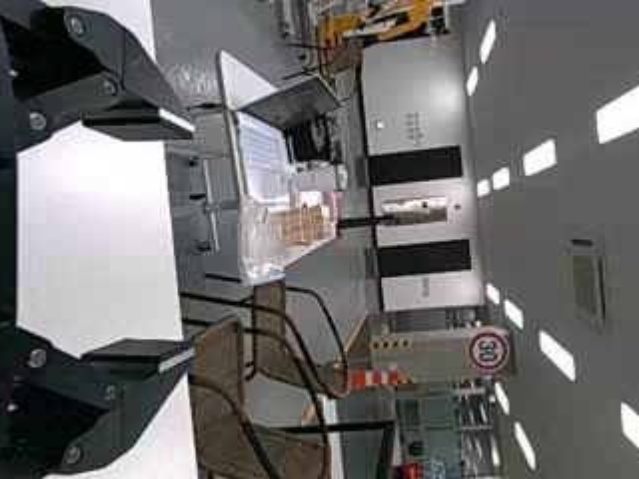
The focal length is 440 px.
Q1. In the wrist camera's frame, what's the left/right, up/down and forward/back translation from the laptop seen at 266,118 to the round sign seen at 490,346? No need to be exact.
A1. right by 154 centimetres, then down by 155 centimetres, then forward by 351 centimetres

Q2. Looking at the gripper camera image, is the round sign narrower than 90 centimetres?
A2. yes

